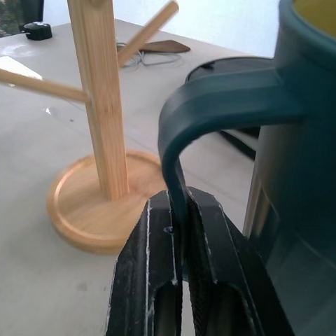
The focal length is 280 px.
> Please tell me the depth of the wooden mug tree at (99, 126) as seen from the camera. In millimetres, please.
The depth is 199 mm.
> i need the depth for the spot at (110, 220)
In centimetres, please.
Roughly 24.0 cm.
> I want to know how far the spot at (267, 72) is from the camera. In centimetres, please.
Around 7.0 cm.
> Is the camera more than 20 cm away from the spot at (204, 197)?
No
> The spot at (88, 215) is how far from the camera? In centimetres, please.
24.3 cm, roughly.
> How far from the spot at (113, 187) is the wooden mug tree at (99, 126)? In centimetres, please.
That's roughly 6.5 cm.
